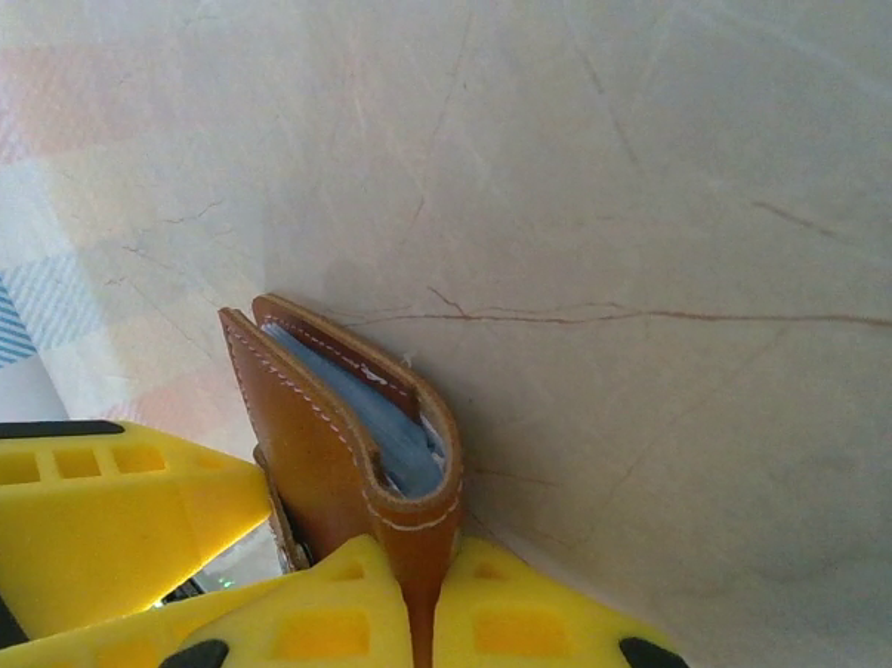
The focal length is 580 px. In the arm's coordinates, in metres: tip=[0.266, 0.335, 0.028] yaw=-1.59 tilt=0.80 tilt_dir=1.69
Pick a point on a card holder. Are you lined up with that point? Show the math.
Card holder: at (357, 451)
Going straight down, the gripper lands at: (491, 517)
Gap right in the image ≈ -0.009 m
Gap up in the image ≈ 0.023 m
Image right, in the arm's axes = (cos(yaw), sin(yaw)) = (cos(-1.59), sin(-1.59)) = (-0.019, -1.000)
Image up, in the arm's axes = (-sin(yaw), cos(yaw)) = (1.000, -0.019)
Move = gap right × image right + gap up × image up = -0.009 × (-0.019, -1.000) + 0.023 × (1.000, -0.019) = (0.023, 0.009) m
New position = tip + move = (0.266, 0.335) + (0.023, 0.009) = (0.289, 0.344) m
Distance to move = √(0.023² + 0.009²) = 0.025 m
Lined up (within 0.02 m)? 0.025 ≥ 0.02, so no
